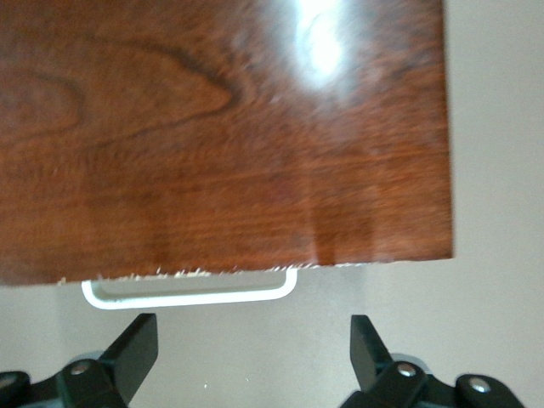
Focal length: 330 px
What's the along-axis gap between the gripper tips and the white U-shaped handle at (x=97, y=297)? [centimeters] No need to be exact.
9
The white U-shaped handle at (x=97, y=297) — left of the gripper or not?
Yes.
